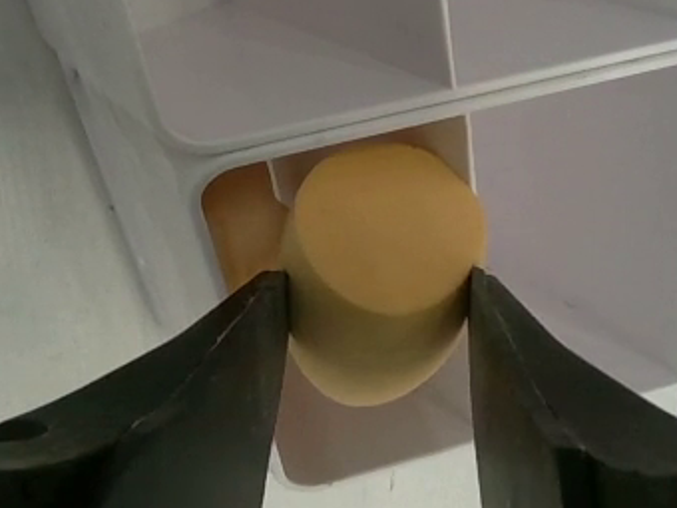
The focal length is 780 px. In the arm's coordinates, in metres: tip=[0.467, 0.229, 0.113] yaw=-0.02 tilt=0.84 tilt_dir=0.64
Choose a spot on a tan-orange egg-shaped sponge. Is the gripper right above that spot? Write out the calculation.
Tan-orange egg-shaped sponge: pixel (383, 234)
Going straight down, the gripper lands at: (375, 288)
Offset right in the image ≈ -0.002 m
Offset up in the image ≈ 0.014 m
Image right, in the arm's axes = (cos(yaw), sin(yaw)) = (cos(-0.02), sin(-0.02)) = (1.000, -0.020)
Image up, in the arm's axes = (-sin(yaw), cos(yaw)) = (0.020, 1.000)
Move = offset right * image right + offset up * image up = -0.002 * (1.000, -0.020) + 0.014 * (0.020, 1.000) = (-0.002, 0.014) m
Goal = tip + move = (0.467, 0.229) + (-0.002, 0.014) = (0.465, 0.243) m
Length of the move = sqrt((-0.002)^2 + 0.014^2) = 0.014 m
Lined up (within 0.02 m)? 0.014 < 0.02, so yes
